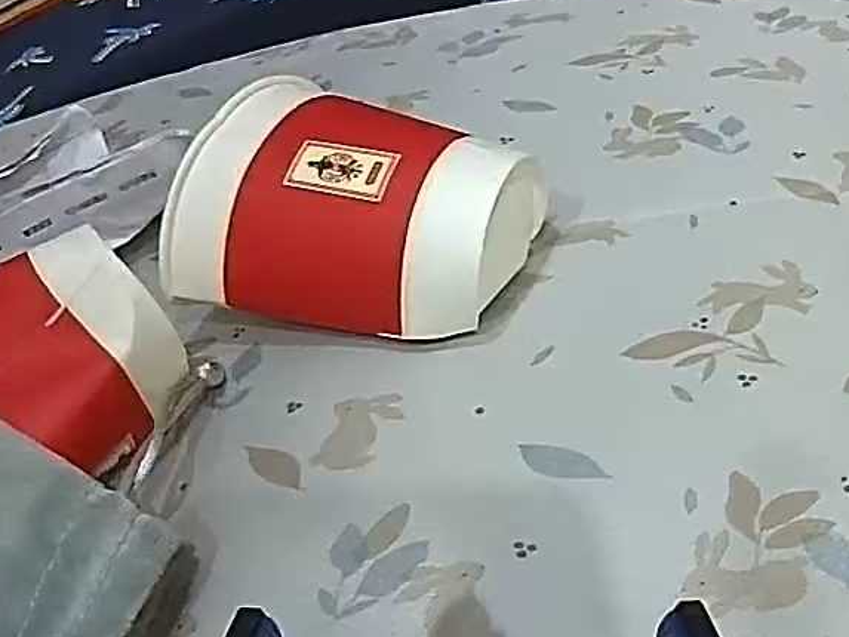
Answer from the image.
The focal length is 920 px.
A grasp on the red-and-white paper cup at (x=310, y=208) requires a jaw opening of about 0.059 meters.
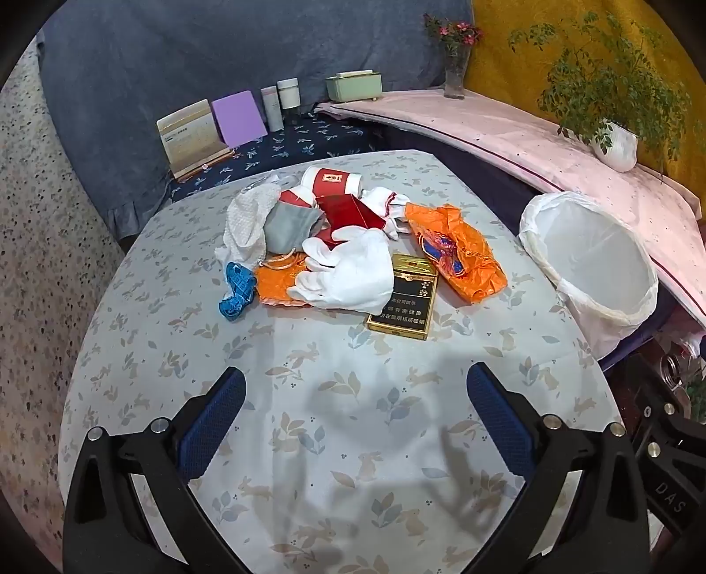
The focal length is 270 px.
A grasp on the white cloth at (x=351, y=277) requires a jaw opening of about 0.082 meters.
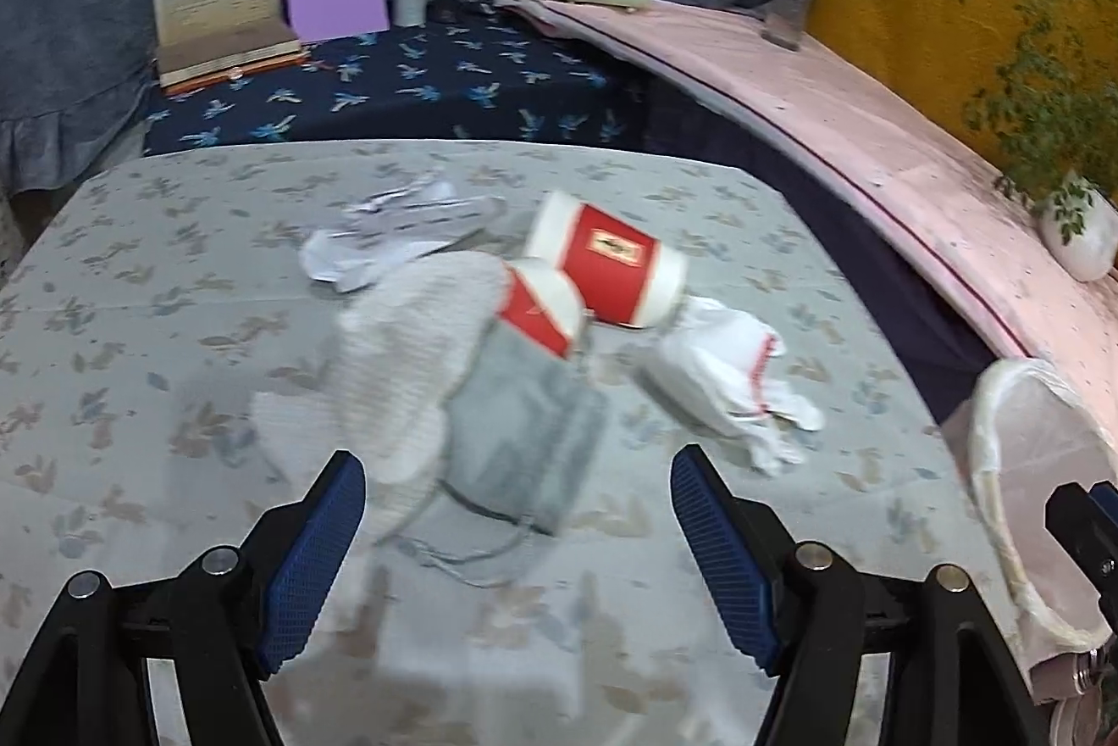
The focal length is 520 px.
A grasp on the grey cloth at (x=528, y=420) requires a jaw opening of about 0.062 meters.
